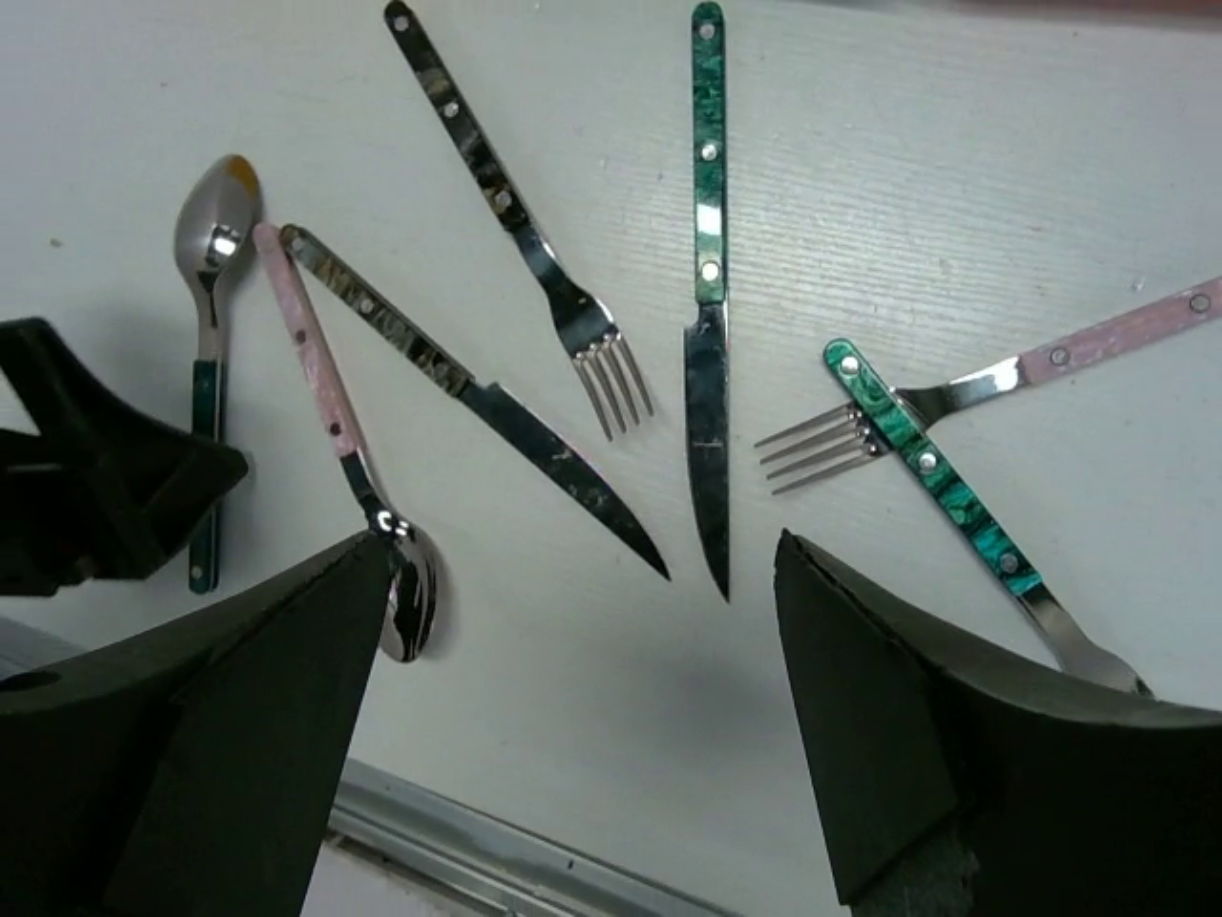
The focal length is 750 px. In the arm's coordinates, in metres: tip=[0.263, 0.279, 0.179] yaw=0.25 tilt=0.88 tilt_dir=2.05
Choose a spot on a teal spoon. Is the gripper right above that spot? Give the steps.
Teal spoon: at (207, 323)
Going straight down, the gripper lands at: (703, 498)
Offset right in the image ≈ -0.236 m
Offset up in the image ≈ 0.079 m
Image right, in the arm's axes = (cos(yaw), sin(yaw)) = (cos(0.25), sin(0.25)) = (0.969, 0.247)
Image up, in the arm's axes = (-sin(yaw), cos(yaw)) = (-0.247, 0.969)
Move = offset right × image right + offset up × image up = -0.236 × (0.969, 0.247) + 0.079 × (-0.247, 0.969) = (-0.248, 0.018) m
Goal = tip + move = (0.263, 0.279) + (-0.248, 0.018) = (0.015, 0.297) m
Length of the move = √((-0.248)² + 0.018²) = 0.249 m
Lined up (within 0.02 m)? 0.249 ≥ 0.02, so no
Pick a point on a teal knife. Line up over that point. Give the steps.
Teal knife: at (711, 306)
Going straight down, the gripper lands at: (703, 498)
Offset right in the image ≈ 0.003 m
Offset up in the image ≈ 0.077 m
Image right, in the arm's axes = (cos(yaw), sin(yaw)) = (cos(0.25), sin(0.25)) = (0.969, 0.247)
Image up, in the arm's axes = (-sin(yaw), cos(yaw)) = (-0.247, 0.969)
Move = offset right × image right + offset up × image up = 0.003 × (0.969, 0.247) + 0.077 × (-0.247, 0.969) = (-0.016, 0.075) m
Goal = tip + move = (0.263, 0.279) + (-0.016, 0.075) = (0.247, 0.354) m
Length of the move = √((-0.016)² + 0.075²) = 0.077 m
Lined up before the move (within 0.02 m)? 0.077 ≥ 0.02, so no
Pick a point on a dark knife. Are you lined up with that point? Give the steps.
Dark knife: at (478, 402)
Going straight down, the gripper lands at: (703, 498)
Offset right in the image ≈ -0.098 m
Offset up in the image ≈ 0.041 m
Image right, in the arm's axes = (cos(yaw), sin(yaw)) = (cos(0.25), sin(0.25)) = (0.969, 0.247)
Image up, in the arm's axes = (-sin(yaw), cos(yaw)) = (-0.247, 0.969)
Move = offset right × image right + offset up × image up = -0.098 × (0.969, 0.247) + 0.041 × (-0.247, 0.969) = (-0.105, 0.016) m
Goal = tip + move = (0.263, 0.279) + (-0.105, 0.016) = (0.158, 0.295) m
Length of the move = √((-0.105)² + 0.016²) = 0.106 m
Lined up (within 0.02 m)? 0.106 ≥ 0.02, so no
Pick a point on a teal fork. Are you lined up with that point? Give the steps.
Teal fork: at (946, 495)
Going straight down, the gripper lands at: (703, 498)
Offset right in the image ≈ 0.092 m
Offset up in the image ≈ 0.003 m
Image right, in the arm's axes = (cos(yaw), sin(yaw)) = (cos(0.25), sin(0.25)) = (0.969, 0.247)
Image up, in the arm's axes = (-sin(yaw), cos(yaw)) = (-0.247, 0.969)
Move = offset right × image right + offset up × image up = 0.092 × (0.969, 0.247) + 0.003 × (-0.247, 0.969) = (0.088, 0.026) m
Goal = tip + move = (0.263, 0.279) + (0.088, 0.026) = (0.351, 0.305) m
Length of the move = √(0.088² + 0.026²) = 0.092 m
Lined up (within 0.02 m)? 0.092 ≥ 0.02, so no
